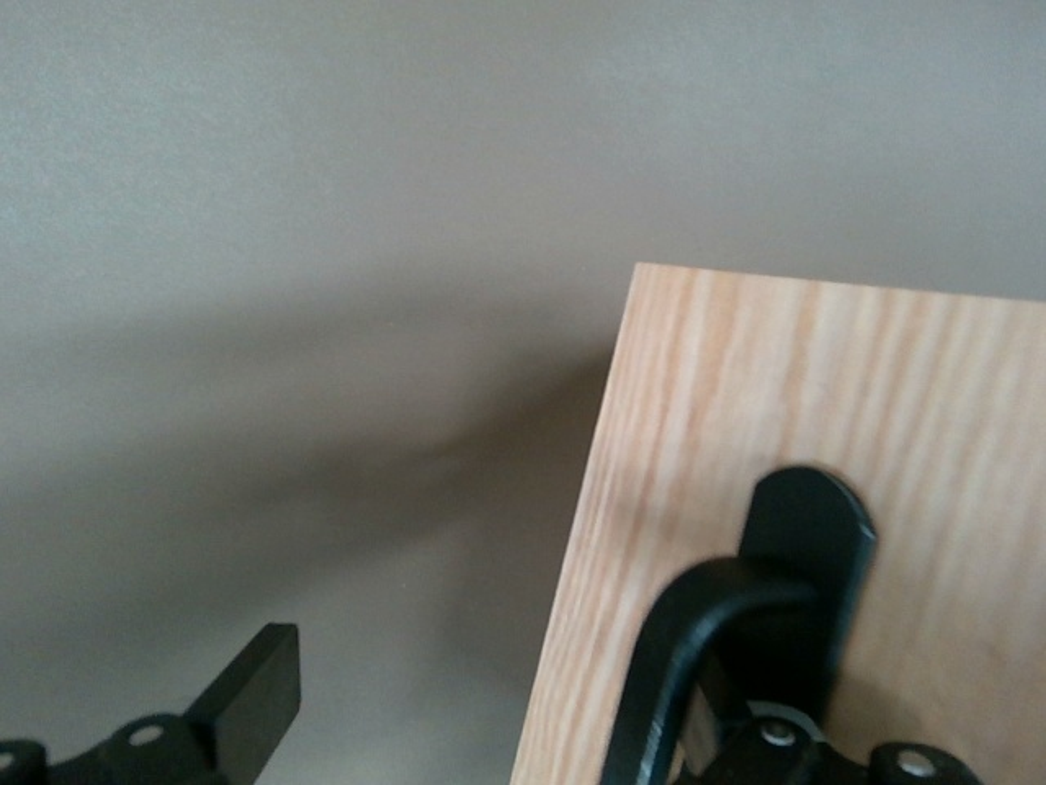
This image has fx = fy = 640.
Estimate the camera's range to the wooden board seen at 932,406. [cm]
12.6 cm
